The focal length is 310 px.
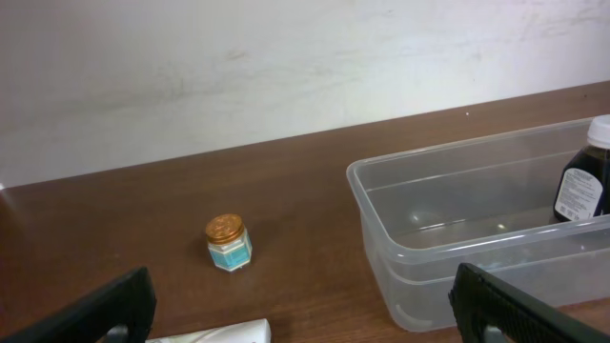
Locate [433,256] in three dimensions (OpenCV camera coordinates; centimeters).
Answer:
(8.0, 5.3, 19.4)

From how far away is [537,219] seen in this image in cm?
33.6

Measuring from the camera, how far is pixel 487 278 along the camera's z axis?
80 mm

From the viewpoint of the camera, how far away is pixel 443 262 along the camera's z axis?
0.198 meters

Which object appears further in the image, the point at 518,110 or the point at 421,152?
the point at 518,110

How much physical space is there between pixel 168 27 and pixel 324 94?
0.956ft

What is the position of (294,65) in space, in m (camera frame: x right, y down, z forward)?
(-0.022, -0.194, 0.561)

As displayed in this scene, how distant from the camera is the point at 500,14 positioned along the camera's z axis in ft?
1.843

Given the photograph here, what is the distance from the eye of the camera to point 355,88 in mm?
594

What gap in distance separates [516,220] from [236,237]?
0.304m

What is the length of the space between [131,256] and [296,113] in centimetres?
37.1

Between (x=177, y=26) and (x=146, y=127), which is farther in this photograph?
(x=146, y=127)

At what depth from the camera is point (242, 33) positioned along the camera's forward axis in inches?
20.73

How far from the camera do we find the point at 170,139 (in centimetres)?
59.6

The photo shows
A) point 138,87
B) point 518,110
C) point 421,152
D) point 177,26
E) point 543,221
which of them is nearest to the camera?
point 421,152

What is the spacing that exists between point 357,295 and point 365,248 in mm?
55

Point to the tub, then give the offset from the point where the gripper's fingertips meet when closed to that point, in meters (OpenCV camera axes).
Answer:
(519, 264), offset (0.146, 0.029, 0.112)

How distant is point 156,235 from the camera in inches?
16.01
